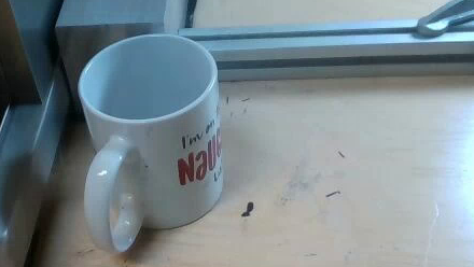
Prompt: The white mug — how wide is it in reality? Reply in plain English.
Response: The span of the white mug from edge to edge is 76 mm.

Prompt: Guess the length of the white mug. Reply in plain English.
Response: Taking its longest dimension, the white mug measures about 119 mm.

